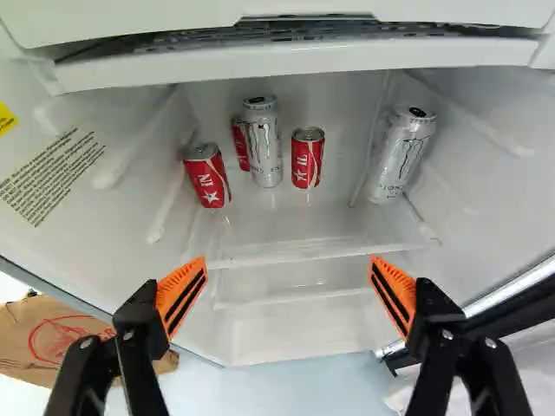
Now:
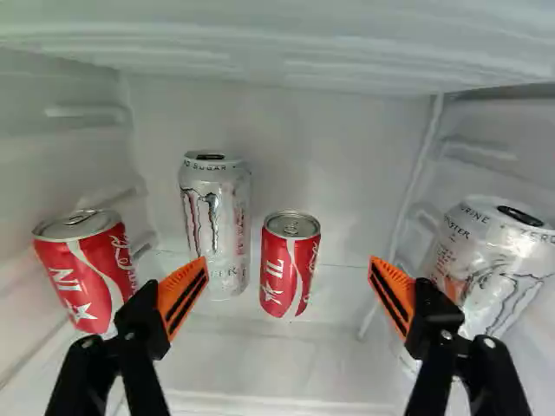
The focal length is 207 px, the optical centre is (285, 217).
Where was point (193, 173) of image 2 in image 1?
[252, 113]
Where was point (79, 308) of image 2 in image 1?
[211, 195]
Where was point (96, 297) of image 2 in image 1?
[218, 188]
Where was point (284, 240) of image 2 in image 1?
[306, 143]
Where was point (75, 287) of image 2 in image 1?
[210, 183]
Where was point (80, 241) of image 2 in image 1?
[210, 159]
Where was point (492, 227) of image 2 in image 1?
[402, 120]
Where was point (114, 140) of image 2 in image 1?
[182, 95]
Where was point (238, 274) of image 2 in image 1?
[279, 169]
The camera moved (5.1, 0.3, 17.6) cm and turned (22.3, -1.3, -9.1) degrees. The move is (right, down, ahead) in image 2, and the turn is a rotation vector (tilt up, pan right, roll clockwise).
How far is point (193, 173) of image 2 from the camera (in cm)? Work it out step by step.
Same point in image 1: (252, 113)
Lens distortion: small
With the camera's turn undone = (252, 113) rotated by (-22.3, 1.3, 9.1) degrees = (269, 198)
Shift in x = 269 - 193 = 76 px
Pixels from centre = 269 - 285 = -16 px
Depth = (focal length * move right - pixels from centre * move ahead) / shift = (207 * 5.1 - (-16) * 17.6) / 76 = (1055.7 - (-281.6)) / 76 = 1337.3 / 76 = 17.6 cm
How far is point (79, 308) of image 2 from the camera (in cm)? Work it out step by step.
Same point in image 1: (211, 195)
Lens distortion: too large to triangulate
Estimated depth ~ 16.6 cm
